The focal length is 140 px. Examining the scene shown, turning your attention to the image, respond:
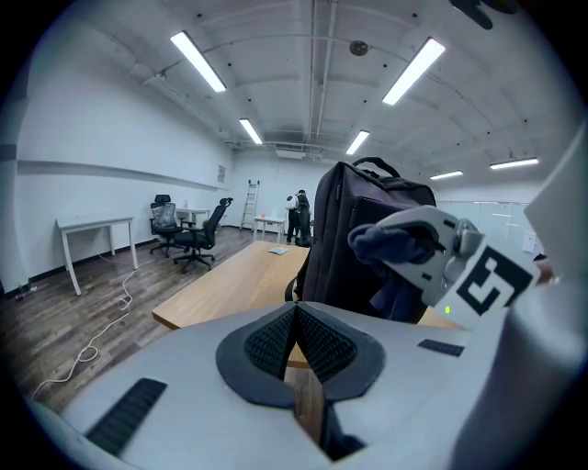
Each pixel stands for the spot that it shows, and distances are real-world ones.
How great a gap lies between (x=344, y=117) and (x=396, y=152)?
8.040ft

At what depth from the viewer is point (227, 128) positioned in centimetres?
323.6

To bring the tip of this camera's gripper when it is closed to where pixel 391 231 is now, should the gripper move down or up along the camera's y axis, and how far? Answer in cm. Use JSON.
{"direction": "up", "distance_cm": 5.7}

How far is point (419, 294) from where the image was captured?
13.6cm

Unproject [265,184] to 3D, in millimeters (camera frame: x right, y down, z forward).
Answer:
(-1071, -1818, 4734)

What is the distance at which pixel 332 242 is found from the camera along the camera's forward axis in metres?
0.24

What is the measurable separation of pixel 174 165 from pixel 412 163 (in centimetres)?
740.9

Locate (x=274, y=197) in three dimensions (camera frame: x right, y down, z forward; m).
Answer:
(-0.731, -1.303, 4.748)

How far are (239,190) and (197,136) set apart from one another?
2.36 metres

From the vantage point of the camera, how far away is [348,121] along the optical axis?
2944 mm

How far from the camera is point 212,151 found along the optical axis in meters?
3.48

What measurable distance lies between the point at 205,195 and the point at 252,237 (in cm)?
193.8

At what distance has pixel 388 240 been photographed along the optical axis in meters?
0.15

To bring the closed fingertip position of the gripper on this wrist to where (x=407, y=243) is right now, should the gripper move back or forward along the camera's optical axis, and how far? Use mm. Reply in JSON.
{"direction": "forward", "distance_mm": 31}

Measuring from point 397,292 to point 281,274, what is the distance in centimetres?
42.8

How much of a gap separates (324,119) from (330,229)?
13.790 feet

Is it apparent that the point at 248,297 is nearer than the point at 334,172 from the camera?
No

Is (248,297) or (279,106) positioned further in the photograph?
(279,106)

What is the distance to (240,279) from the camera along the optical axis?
1.469 feet

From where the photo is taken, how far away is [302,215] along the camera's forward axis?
2.59 metres

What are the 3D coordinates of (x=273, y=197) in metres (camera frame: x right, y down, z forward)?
(-0.764, -1.304, 4.750)

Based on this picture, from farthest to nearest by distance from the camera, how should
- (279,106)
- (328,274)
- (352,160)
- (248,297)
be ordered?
(352,160), (279,106), (248,297), (328,274)

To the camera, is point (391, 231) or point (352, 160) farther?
point (352, 160)

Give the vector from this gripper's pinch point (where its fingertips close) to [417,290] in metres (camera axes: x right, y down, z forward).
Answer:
(0.148, 0.018, 0.027)

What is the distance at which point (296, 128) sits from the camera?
3445mm

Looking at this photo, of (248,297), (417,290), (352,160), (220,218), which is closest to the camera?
(417,290)

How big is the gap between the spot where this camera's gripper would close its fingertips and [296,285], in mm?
281
